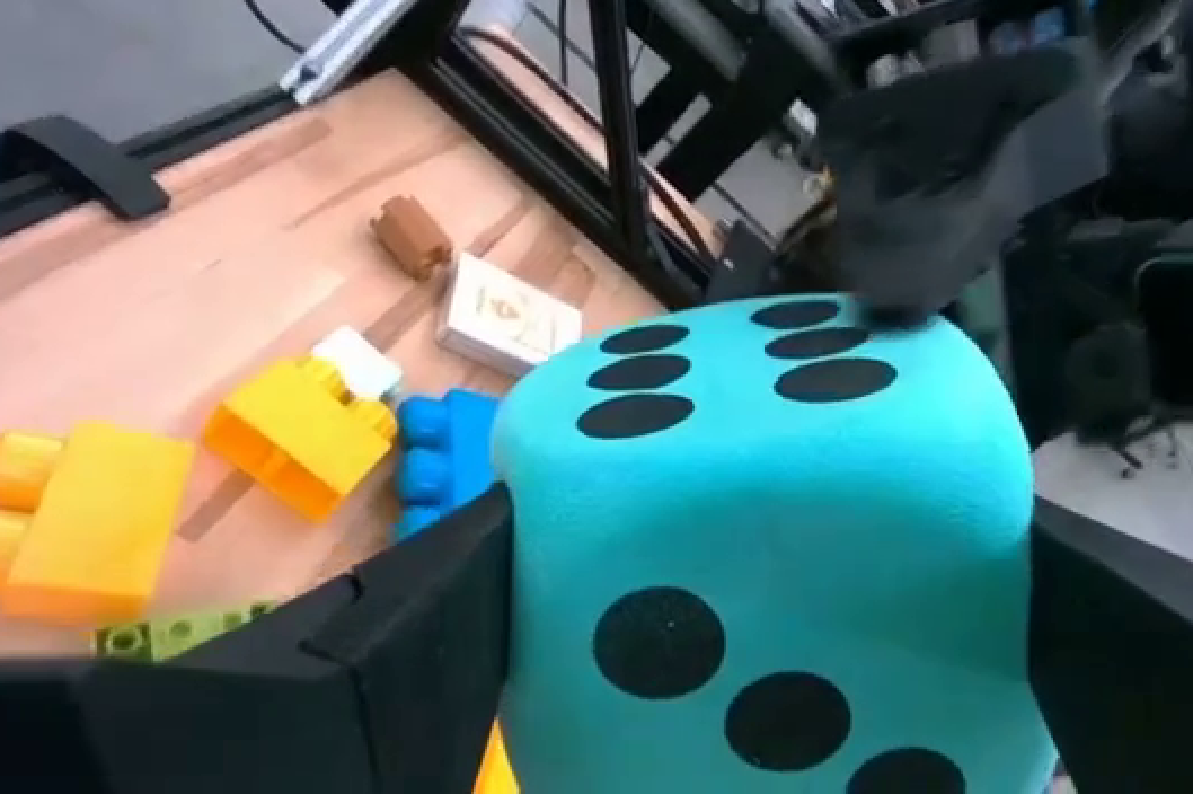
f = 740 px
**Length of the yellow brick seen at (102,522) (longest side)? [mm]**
Looks like 69mm.

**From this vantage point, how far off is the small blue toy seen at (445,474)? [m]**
I'd say 0.361m.

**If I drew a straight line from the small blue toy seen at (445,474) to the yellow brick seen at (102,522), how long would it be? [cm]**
~13.6cm

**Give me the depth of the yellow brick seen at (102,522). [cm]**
Around 25.4cm.

